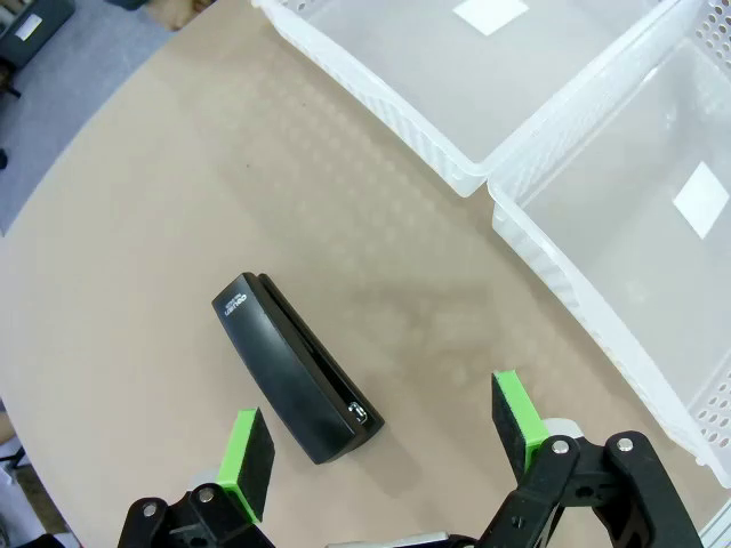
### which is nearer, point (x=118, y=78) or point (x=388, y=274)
point (x=388, y=274)

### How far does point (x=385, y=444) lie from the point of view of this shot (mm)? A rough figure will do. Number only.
238

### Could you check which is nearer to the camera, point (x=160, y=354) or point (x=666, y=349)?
point (x=666, y=349)

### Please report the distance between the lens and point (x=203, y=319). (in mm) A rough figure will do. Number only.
263

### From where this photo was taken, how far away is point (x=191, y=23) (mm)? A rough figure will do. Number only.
296

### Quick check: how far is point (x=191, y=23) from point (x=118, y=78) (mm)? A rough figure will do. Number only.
1547

